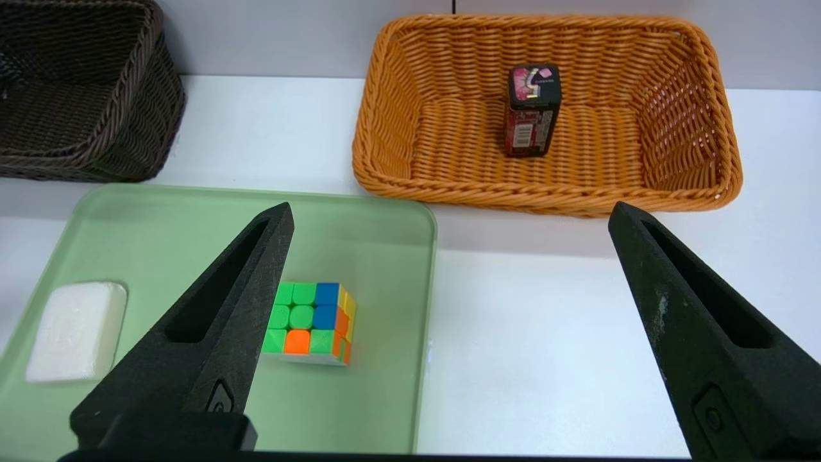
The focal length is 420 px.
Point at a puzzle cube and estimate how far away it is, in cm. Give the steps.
Position in the image: (309, 334)
Endpoints: (305, 361), (315, 283)
Span in the image = √((315 − 305)² + (361 − 283)²) = 79 px
Actual span ≈ 6.0 cm
Depth = focal length × actual span / span in the image = 420 × 6.0 / 79 = 31.9 cm
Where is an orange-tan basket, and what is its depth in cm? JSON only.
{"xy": [643, 146], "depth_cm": 40.5}
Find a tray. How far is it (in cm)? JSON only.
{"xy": [146, 233], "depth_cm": 42.8}
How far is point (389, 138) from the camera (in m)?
0.39
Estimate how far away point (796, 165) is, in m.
0.40
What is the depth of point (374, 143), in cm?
35.8
